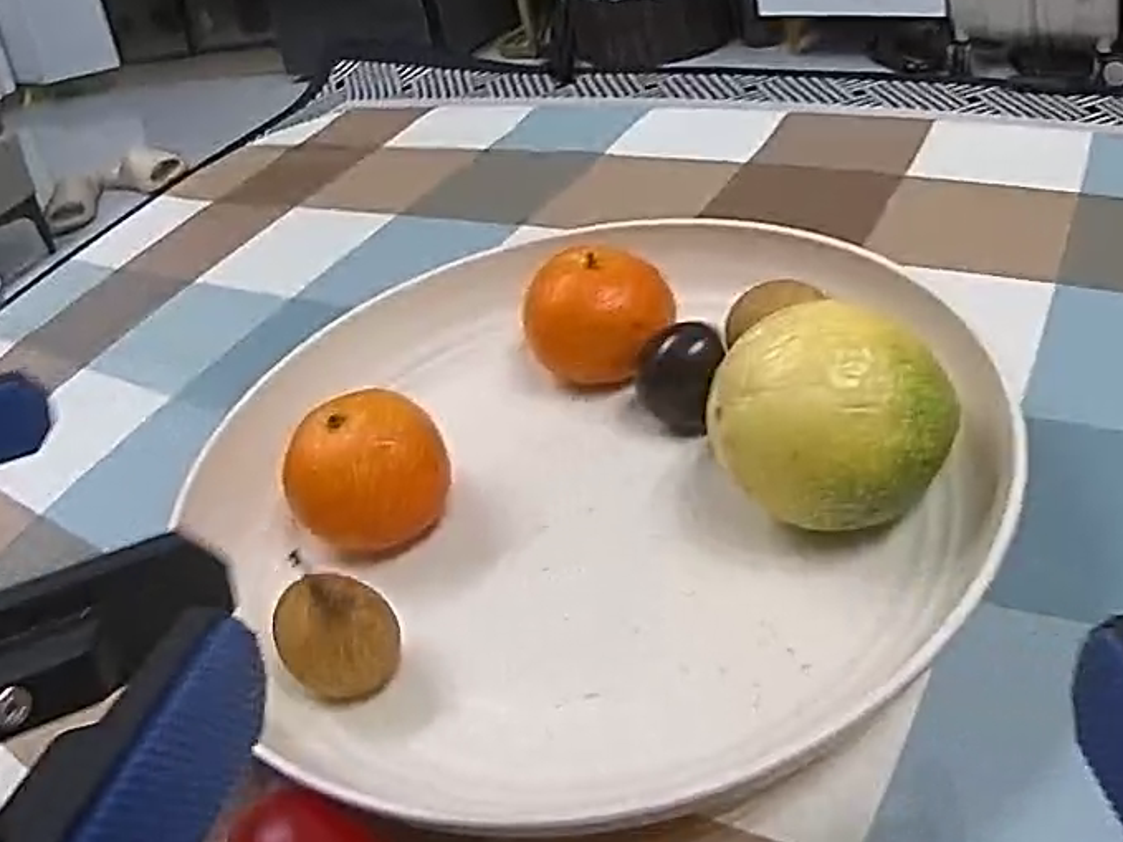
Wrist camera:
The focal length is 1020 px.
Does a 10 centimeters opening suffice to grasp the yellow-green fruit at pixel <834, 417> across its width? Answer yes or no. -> yes
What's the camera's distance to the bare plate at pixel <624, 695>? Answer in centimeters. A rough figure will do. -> approximately 22 centimeters
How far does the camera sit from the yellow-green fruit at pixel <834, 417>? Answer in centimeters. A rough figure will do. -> approximately 22 centimeters
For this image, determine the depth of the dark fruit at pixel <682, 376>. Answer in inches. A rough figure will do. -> approximately 11 inches
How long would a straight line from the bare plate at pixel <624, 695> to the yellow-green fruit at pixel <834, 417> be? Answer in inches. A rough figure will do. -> approximately 3 inches
